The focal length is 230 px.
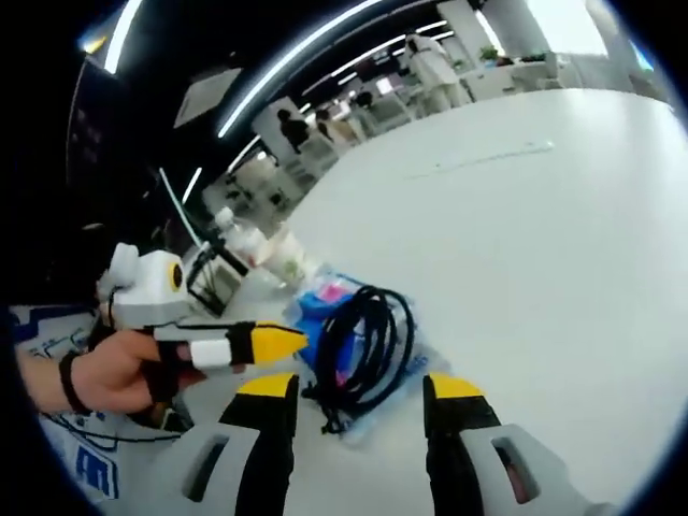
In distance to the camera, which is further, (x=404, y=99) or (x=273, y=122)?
(x=273, y=122)

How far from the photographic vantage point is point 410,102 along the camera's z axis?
234.0 centimetres

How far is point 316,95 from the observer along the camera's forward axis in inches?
104.91

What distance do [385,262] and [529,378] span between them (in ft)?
0.705

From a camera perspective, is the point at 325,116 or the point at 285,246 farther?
the point at 325,116

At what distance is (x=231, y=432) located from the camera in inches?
2.05

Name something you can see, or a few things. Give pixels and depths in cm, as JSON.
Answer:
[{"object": "coil", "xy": [364, 345], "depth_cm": 16.7}]

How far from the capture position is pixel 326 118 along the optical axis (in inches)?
88.02

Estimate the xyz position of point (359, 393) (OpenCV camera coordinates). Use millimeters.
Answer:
(4, 93, 149)

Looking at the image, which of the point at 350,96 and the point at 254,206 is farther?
the point at 254,206

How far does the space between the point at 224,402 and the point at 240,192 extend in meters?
4.945

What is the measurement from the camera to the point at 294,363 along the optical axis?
25.4 centimetres

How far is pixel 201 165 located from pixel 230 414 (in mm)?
5439

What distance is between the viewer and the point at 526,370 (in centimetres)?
11.6

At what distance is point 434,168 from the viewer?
0.393 metres

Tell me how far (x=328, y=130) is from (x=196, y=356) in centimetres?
264.7

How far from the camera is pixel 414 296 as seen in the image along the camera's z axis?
0.227 m

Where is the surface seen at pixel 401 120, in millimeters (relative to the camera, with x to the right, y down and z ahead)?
(538, -1655, 2145)
